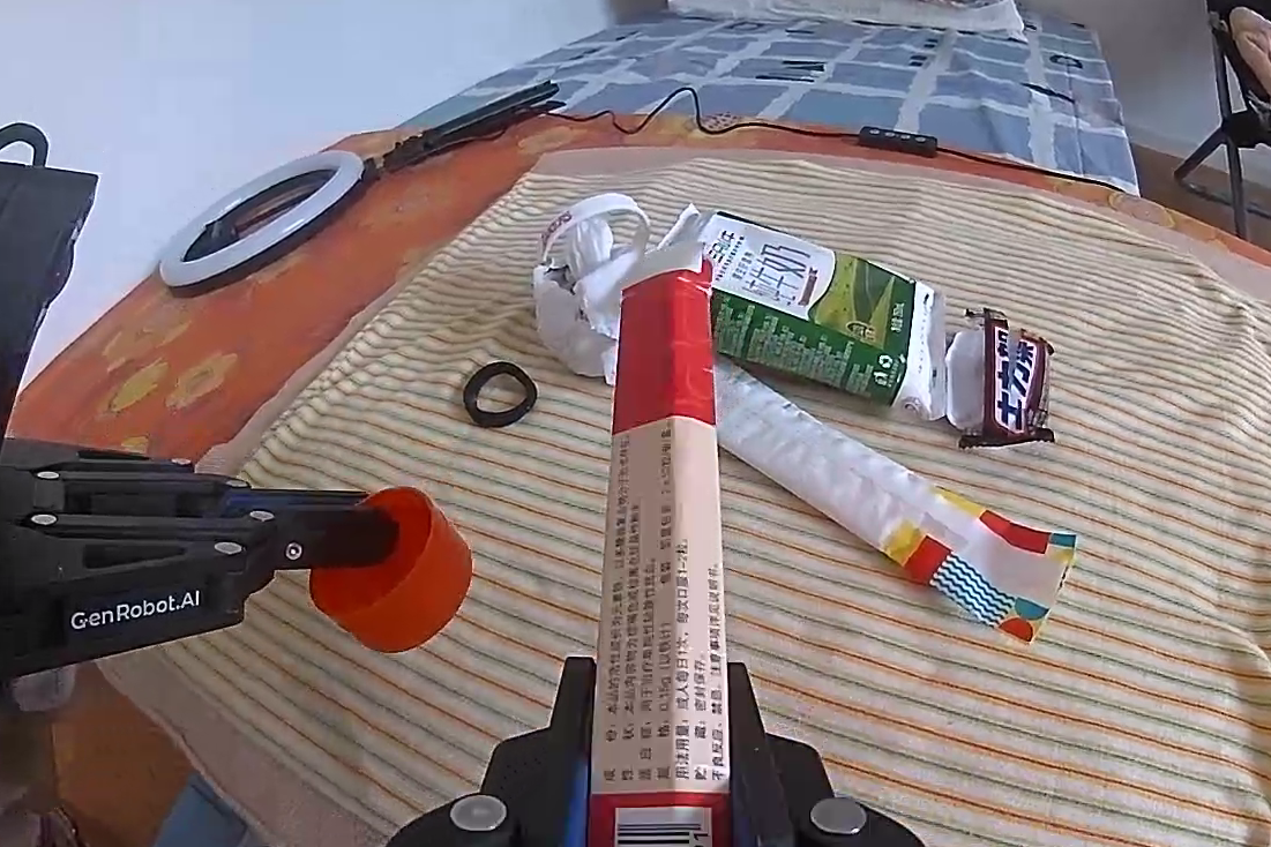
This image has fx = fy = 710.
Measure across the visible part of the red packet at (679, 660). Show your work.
True span ≈ 1.9 cm
Endpoints: (597, 660), (725, 660)
Apparent span = 725 - 597 = 128 px
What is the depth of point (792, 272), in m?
0.318
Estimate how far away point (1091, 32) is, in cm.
104.3
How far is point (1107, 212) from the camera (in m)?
0.402
